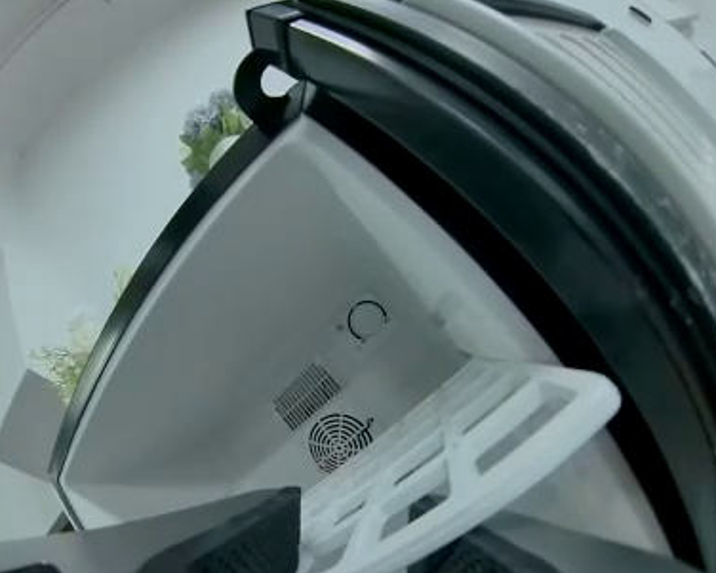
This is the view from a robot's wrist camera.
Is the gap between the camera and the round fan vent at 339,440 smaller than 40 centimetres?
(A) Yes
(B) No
A
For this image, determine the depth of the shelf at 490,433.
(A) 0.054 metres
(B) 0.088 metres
B
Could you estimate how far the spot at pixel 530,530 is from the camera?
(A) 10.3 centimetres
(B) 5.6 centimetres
B
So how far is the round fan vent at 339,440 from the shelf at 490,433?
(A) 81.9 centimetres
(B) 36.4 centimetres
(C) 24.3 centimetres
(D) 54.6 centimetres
C
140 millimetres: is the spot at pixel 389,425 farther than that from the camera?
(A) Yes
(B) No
A
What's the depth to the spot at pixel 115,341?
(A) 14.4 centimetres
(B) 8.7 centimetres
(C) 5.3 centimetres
A
